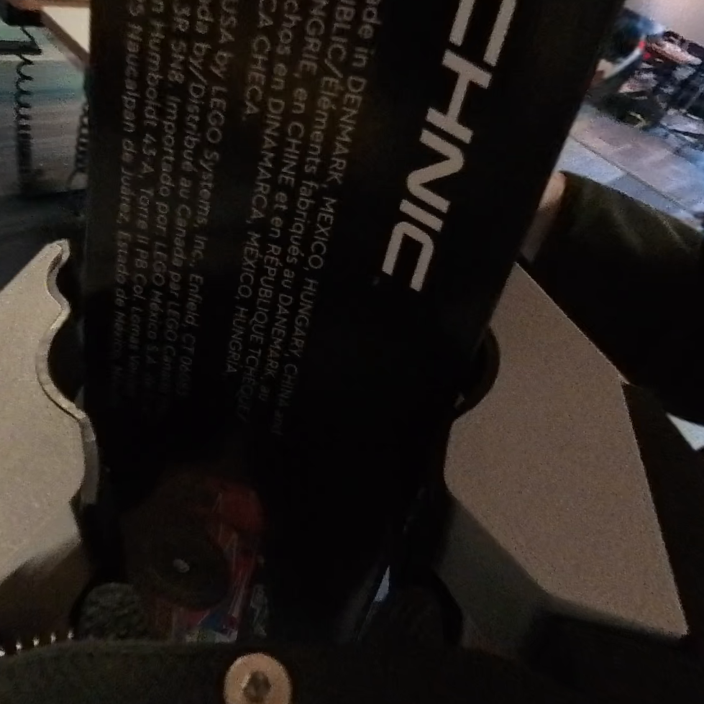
Prompt: How far is point (216, 638) from where the picture was taken?
Response: About 13.4 cm

Prompt: Report the point-to-point distance between point (48, 224) and point (216, 638).
Response: About 192.9 cm

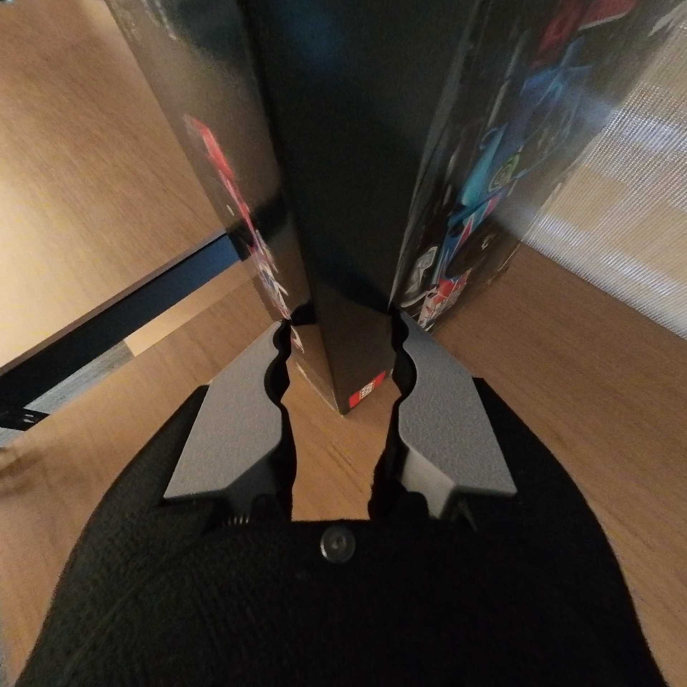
Prompt: How far is point (621, 313) from where the picture was taken?
Response: About 30.8 cm

Prompt: Report the point-to-point distance between point (618, 647) and point (351, 302).
Response: About 9.5 cm

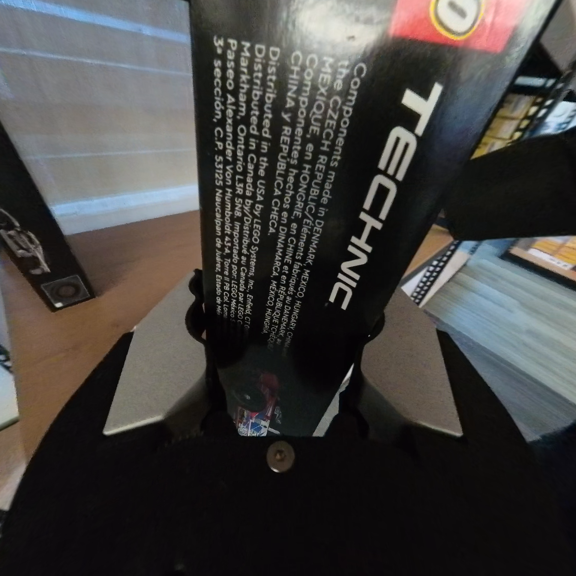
Prompt: How far is point (220, 106) from where the picture was taken?
Response: About 6.3 cm

Prompt: Report the point-to-point distance between point (565, 104) and point (348, 228).
Response: About 227.0 cm

